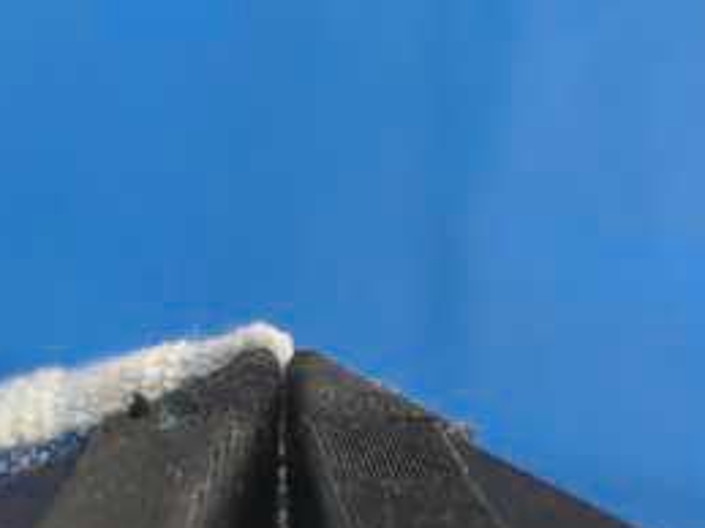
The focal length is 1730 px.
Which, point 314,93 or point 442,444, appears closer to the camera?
point 442,444

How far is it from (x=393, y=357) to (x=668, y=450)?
66 millimetres

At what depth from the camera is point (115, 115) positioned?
1.230ft

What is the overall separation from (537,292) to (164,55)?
3.92 inches

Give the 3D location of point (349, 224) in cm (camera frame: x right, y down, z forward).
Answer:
(-0.1, -0.9, 38.5)

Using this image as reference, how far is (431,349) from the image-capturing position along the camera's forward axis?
0.380 meters

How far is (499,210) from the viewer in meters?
0.401

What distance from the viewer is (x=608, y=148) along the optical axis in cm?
41.9

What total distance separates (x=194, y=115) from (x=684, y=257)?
0.122m

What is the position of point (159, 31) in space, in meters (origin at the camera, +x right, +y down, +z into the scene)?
(-0.043, -0.052, 0.387)

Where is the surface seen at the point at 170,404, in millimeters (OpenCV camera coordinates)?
(-15, 12, 144)

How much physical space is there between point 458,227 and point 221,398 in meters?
0.254

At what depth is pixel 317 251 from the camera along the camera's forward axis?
37.9cm

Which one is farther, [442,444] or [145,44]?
[145,44]

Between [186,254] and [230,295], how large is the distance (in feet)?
0.042

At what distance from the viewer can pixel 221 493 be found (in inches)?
4.77

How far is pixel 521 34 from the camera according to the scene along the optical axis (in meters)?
0.423

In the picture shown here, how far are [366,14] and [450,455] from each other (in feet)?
0.957

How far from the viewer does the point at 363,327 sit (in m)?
0.377

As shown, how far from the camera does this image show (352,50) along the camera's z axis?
1.325ft

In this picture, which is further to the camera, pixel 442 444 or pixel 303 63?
pixel 303 63
